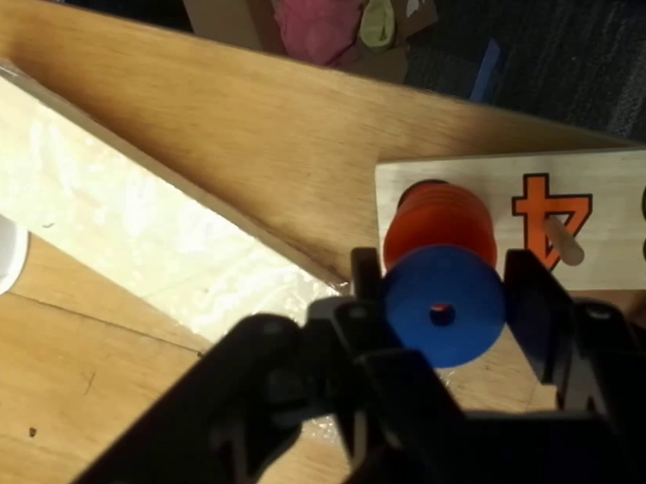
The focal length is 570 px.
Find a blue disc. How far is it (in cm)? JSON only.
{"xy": [443, 288], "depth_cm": 16.0}
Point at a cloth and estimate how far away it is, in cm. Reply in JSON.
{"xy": [319, 8], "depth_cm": 101.7}
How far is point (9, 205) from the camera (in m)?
0.235
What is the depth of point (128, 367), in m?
0.283
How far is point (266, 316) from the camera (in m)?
0.120
